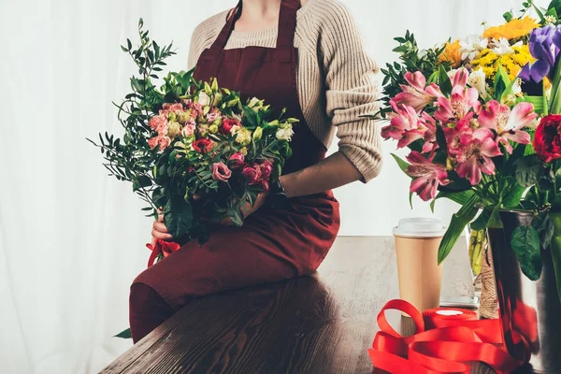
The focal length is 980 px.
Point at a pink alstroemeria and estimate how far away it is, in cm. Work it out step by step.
Pixel: (508, 122)
Opposite edges: (481, 112), (529, 135)
Size in pixels = √((529 - 481)² + (135 - 112)²) = 53 px
Physical size ≈ 7.5 cm
Distance from the camera = focal length · physical size / size in pixels = 980 · 7.5 / 53 = 138.7 cm
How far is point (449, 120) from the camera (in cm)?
138.5
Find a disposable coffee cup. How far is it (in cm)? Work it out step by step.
Pixel: (419, 261)
Opposite edges: (417, 218), (422, 310)
Size in pixels = √((422 - 417)² + (310 - 218)²) = 92 px
Physical size ≈ 16.5 cm
Distance from the camera = focal length · physical size / size in pixels = 980 · 16.5 / 92 = 175.8 cm
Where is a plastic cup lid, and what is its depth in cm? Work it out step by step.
Pixel: (419, 227)
Opposite edges: (394, 228), (444, 228)
Size in pixels = 444 - 394 = 50 px
Physical size ≈ 9.0 cm
Distance from the camera = focal length · physical size / size in pixels = 980 · 9.0 / 50 = 176.4 cm
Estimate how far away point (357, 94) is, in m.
2.214
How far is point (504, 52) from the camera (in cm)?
160.5
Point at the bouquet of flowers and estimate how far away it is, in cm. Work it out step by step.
Pixel: (193, 147)
Opposite edges: (122, 48), (243, 203)
Size in pixels = √((243 - 122)² + (203 - 48)²) = 197 px
Physical size ≈ 39.2 cm
Distance from the camera = focal length · physical size / size in pixels = 980 · 39.2 / 197 = 195.0 cm
